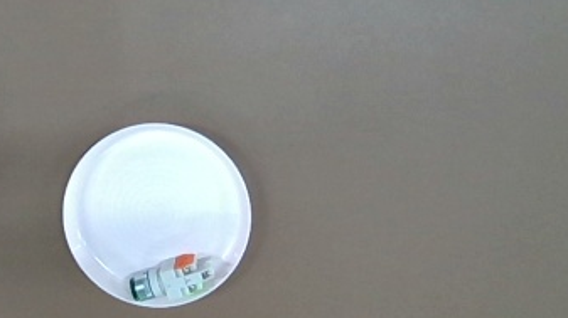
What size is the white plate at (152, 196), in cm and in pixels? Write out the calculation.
True size: about 18.4 cm
Opposite edges: (91, 149), (223, 281)
Apparent size = sqrt((223 - 91)^2 + (281 - 149)^2) = 187 px
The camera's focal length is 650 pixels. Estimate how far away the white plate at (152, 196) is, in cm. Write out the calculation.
Depth = focal length * true size / apparent size = 650 * 18.4 / 187 = 64.0 cm
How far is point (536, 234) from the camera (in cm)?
63.6
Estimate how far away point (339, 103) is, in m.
0.63
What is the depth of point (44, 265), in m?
0.67
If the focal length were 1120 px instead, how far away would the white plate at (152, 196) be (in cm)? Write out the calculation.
Depth = focal length * true size / apparent size = 1120 * 18.4 / 187 = 110.2 cm
